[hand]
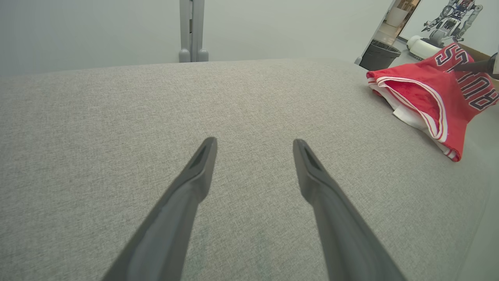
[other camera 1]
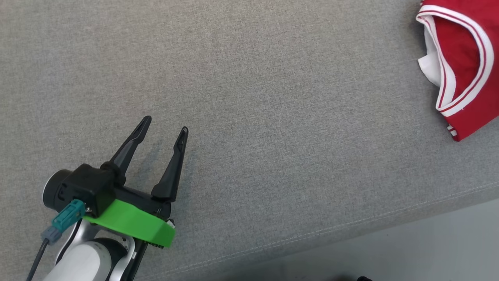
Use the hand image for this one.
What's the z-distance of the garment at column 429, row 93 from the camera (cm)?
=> 35.9 cm
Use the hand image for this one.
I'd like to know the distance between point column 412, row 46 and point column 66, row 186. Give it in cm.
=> 361.1 cm
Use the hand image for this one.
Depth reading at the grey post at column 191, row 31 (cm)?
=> 66.2 cm
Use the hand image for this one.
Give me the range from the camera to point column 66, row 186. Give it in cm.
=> 15.0 cm
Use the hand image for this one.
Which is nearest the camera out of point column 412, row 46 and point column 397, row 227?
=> Point column 397, row 227
